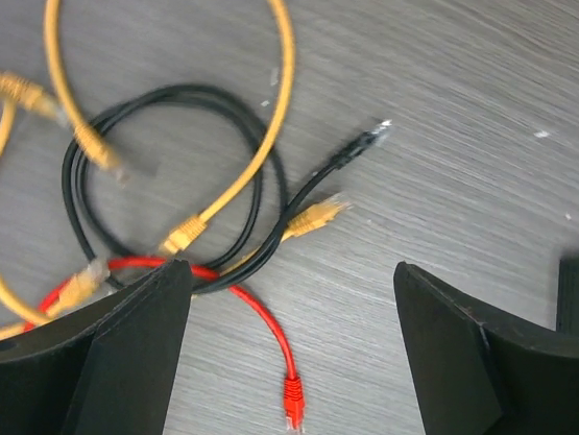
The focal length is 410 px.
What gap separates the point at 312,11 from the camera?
10.22 inches

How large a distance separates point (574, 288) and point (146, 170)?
30.1 centimetres

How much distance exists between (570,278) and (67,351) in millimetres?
317

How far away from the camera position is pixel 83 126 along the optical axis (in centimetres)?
25.1

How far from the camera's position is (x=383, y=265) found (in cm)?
28.3

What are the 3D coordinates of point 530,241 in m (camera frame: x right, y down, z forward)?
(0.173, 0.017, 0.287)

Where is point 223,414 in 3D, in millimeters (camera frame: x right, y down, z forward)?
(-47, 141, 291)

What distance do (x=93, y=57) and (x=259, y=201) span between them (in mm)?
135

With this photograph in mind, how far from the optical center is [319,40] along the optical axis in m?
0.262

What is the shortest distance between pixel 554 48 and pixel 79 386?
12.84 inches

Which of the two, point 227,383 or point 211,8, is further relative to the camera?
point 227,383

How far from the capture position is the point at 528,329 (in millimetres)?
85

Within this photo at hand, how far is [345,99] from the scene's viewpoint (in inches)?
10.54

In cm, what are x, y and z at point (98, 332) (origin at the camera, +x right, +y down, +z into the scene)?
(-4.0, 2.4, 8.6)

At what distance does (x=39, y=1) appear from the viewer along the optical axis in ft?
0.822

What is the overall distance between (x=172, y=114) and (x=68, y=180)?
7.8cm

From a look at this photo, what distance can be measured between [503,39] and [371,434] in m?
0.294

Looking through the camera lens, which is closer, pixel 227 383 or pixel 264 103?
pixel 264 103

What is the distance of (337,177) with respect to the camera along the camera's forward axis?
0.899 ft

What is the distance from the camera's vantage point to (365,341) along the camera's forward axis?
290mm
